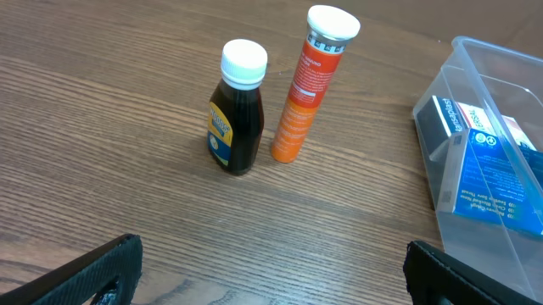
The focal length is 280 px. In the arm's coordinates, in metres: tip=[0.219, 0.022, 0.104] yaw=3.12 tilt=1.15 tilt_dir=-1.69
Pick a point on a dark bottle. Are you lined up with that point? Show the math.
Dark bottle: at (236, 113)
Going straight down, the gripper lands: below the picture
Gap right in the picture ≈ -0.017 m
Gap up in the picture ≈ 0.114 m
Picture right, in the arm's axes = (cos(yaw), sin(yaw)) = (cos(3.12), sin(3.12)) = (-1.000, 0.022)
Picture up, in the arm's axes = (-sin(yaw), cos(yaw)) = (-0.022, -1.000)
Move = gap right · picture right + gap up · picture up = -0.017 · (-1.000, 0.022) + 0.114 · (-0.022, -1.000) = (0.014, -0.114) m
New position = tip + move = (0.219, 0.022) + (0.014, -0.114) = (0.233, -0.092) m
Length of the move = √(0.014² + (-0.114)²) = 0.115 m
Lined up (within 0.02 m)? 0.115 ≥ 0.02, so no
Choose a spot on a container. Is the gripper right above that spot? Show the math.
Container: at (506, 248)
Going straight down, the gripper lands: below the picture
Gap right in the picture ≈ 0.186 m
Gap up in the picture ≈ 0.038 m
Picture right, in the arm's axes = (cos(yaw), sin(yaw)) = (cos(3.12), sin(3.12)) = (-1.000, 0.022)
Picture up, in the arm's axes = (-sin(yaw), cos(yaw)) = (-0.022, -1.000)
Move = gap right · picture right + gap up · picture up = 0.186 · (-1.000, 0.022) + 0.038 · (-0.022, -1.000) = (-0.187, -0.034) m
New position = tip + move = (0.219, 0.022) + (-0.187, -0.034) = (0.032, -0.012) m
Length of the move = √((-0.187)² + (-0.034)²) = 0.190 m
Lined up (within 0.02 m)? 0.190 ≥ 0.02, so no
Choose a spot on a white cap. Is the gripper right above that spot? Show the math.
White cap: at (243, 62)
Going straight down, the gripper lands: below the picture
Gap right in the picture ≈ -0.018 m
Gap up in the picture ≈ 0.119 m
Picture right, in the arm's axes = (cos(yaw), sin(yaw)) = (cos(3.12), sin(3.12)) = (-1.000, 0.022)
Picture up, in the arm's axes = (-sin(yaw), cos(yaw)) = (-0.022, -1.000)
Move = gap right · picture right + gap up · picture up = -0.018 · (-1.000, 0.022) + 0.119 · (-0.022, -1.000) = (0.015, -0.119) m
New position = tip + move = (0.219, 0.022) + (0.015, -0.119) = (0.234, -0.097) m
Length of the move = √(0.015² + (-0.119)²) = 0.120 m
Lined up (within 0.02 m)? 0.120 ≥ 0.02, so no
